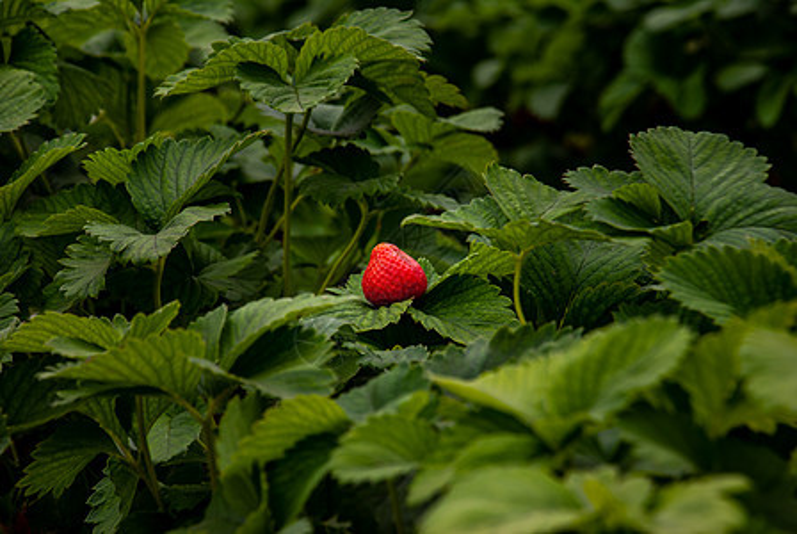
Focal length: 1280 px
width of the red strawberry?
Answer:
31mm
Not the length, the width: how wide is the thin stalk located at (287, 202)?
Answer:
3mm
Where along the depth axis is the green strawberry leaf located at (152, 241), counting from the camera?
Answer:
609mm
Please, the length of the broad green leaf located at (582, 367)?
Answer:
89mm
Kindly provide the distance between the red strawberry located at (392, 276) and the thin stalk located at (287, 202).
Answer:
106mm
